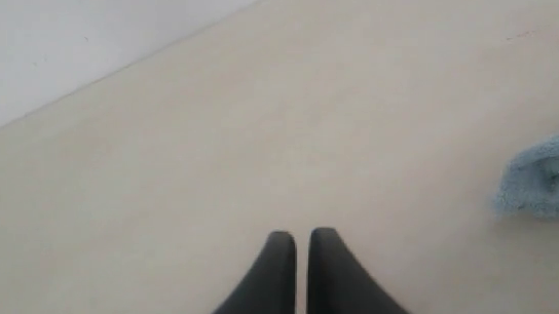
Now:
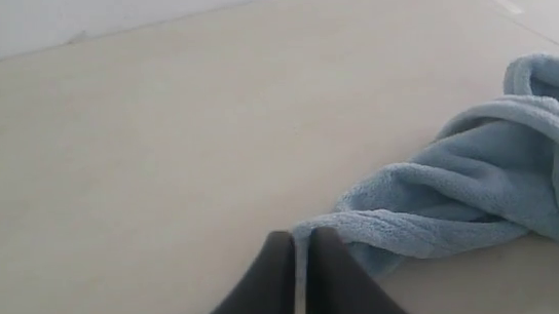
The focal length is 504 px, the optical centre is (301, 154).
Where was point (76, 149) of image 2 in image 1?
[301, 88]
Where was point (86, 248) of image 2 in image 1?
[325, 174]
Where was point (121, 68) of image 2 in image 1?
[327, 6]
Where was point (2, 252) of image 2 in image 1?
[260, 180]
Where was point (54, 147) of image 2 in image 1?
[283, 88]
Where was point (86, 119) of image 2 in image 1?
[305, 60]
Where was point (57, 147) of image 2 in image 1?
[285, 88]
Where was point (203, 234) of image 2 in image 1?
[427, 156]
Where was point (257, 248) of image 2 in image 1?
[483, 166]
